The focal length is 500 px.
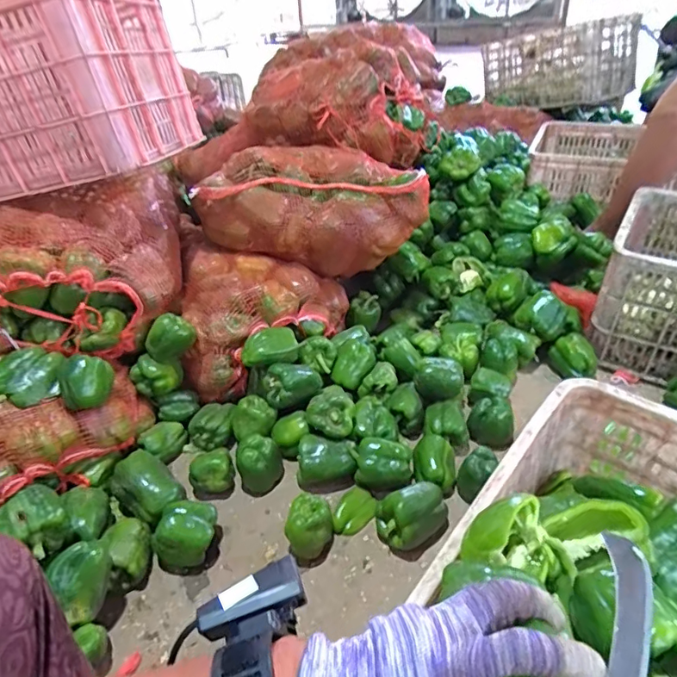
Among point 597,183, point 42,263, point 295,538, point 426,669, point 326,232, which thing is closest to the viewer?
point 426,669

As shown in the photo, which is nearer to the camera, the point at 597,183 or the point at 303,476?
the point at 303,476

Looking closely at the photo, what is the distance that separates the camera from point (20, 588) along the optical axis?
390 mm

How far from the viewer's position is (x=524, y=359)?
108.1 cm

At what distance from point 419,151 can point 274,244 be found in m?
0.620

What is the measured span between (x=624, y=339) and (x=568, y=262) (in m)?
0.265

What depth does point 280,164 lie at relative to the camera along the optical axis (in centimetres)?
110.4

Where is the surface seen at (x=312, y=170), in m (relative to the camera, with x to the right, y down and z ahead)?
(-0.062, -0.395, 1.176)

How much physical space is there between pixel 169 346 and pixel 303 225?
36.9 centimetres

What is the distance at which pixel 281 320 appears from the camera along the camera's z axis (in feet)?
3.317

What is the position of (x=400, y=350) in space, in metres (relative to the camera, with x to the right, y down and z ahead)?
(0.136, 0.025, 1.086)

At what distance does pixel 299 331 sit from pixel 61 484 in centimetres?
52.6

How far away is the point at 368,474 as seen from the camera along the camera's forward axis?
0.856 metres

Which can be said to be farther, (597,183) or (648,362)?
(597,183)

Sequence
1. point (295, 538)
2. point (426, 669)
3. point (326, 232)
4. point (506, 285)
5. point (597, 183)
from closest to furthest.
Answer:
point (426, 669), point (295, 538), point (326, 232), point (506, 285), point (597, 183)

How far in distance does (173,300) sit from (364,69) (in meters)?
0.778

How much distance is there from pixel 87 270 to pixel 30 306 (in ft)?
0.356

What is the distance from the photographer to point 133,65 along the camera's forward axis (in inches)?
35.66

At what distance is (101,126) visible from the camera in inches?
32.74

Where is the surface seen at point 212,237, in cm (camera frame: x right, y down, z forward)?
(-26.2, -21.0, 103.8)

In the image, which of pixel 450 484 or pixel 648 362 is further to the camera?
pixel 648 362

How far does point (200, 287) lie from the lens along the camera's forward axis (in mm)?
1031

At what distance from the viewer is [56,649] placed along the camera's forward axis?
16.22 inches
